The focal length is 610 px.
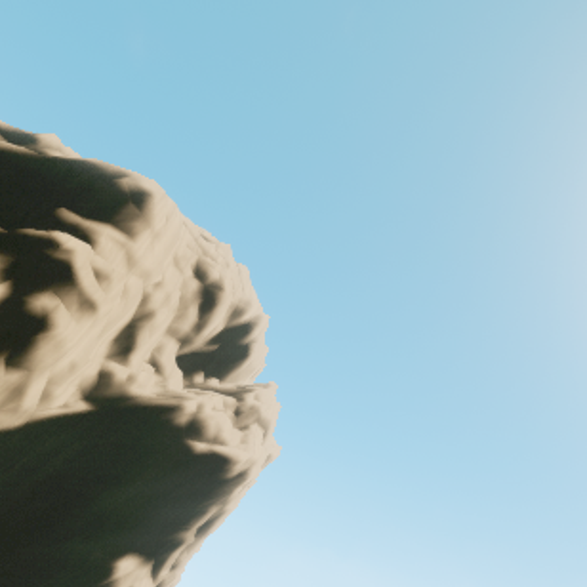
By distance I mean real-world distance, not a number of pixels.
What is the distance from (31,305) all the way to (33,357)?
2.20 m

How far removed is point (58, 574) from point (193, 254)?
18.7 metres

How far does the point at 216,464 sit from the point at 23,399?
11.6 metres

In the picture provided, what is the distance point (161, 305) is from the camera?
3252cm

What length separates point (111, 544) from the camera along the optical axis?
33771 mm

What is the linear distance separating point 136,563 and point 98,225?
65.6ft

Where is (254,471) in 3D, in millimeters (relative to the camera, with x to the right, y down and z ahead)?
(-2356, 11236, 37005)

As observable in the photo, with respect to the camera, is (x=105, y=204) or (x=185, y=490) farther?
(x=185, y=490)

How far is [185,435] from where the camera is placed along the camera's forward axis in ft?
107

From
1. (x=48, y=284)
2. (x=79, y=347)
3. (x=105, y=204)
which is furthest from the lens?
(x=105, y=204)

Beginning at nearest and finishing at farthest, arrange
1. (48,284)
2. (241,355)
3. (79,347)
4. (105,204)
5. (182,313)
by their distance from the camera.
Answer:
(48,284), (79,347), (105,204), (182,313), (241,355)

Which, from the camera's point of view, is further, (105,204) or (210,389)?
(210,389)

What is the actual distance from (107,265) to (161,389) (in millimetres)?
8876

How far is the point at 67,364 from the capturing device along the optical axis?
2745cm

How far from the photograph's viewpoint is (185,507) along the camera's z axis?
3575 cm

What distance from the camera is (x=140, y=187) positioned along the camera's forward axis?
1211 inches

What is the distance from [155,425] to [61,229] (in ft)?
35.6

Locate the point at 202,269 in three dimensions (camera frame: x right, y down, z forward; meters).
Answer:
(-5.14, -1.11, 35.97)

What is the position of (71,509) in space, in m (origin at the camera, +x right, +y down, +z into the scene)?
(-11.34, 11.30, 31.07)

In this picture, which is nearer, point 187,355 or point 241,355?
point 187,355

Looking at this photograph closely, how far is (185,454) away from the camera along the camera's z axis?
3258cm

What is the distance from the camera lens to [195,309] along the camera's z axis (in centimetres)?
3500

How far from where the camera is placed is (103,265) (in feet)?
90.1
